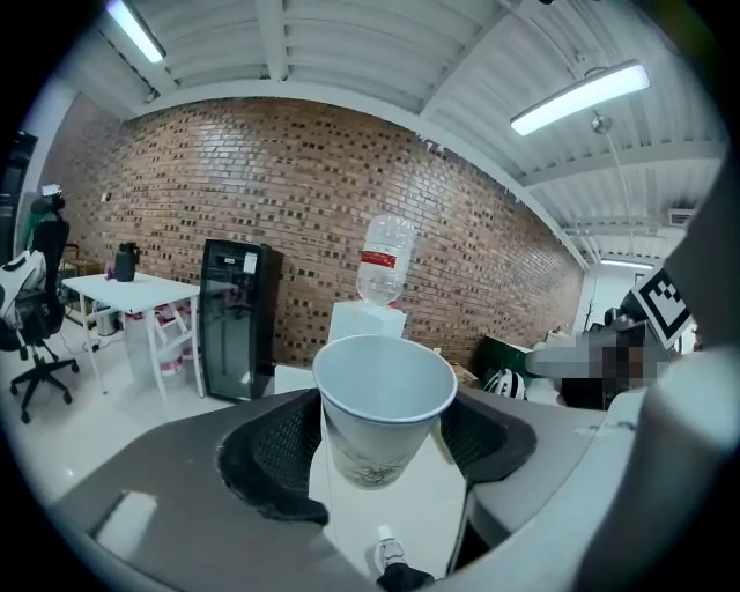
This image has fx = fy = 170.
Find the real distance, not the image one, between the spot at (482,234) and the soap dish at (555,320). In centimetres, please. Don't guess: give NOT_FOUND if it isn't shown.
NOT_FOUND
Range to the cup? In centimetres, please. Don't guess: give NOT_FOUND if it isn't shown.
approximately 10.0cm
